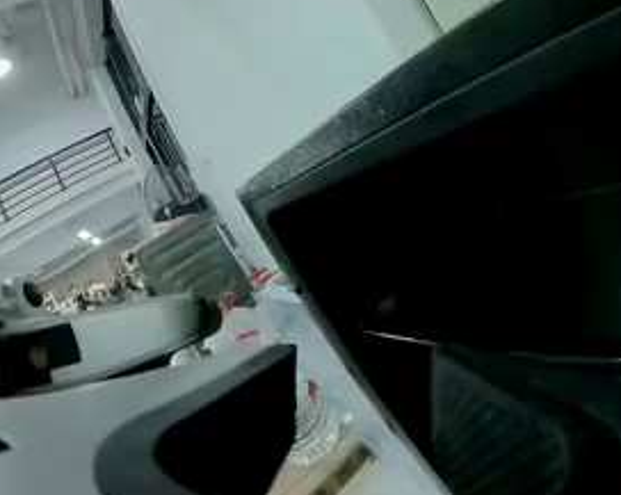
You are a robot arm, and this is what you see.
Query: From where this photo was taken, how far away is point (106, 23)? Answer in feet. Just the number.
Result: 13.8
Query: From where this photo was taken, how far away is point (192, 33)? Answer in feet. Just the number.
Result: 5.2
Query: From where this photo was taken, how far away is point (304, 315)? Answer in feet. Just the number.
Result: 2.6
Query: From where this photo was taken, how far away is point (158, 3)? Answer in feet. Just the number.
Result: 5.7
